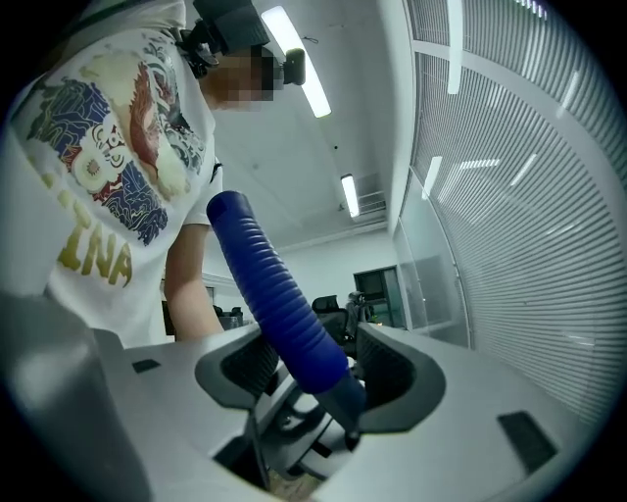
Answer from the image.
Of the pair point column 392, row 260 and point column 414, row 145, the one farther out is point column 392, row 260.
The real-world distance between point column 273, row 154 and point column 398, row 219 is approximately nine feet.
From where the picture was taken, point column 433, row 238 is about five feet away.
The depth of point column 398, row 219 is nine feet.
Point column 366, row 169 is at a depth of ten feet.
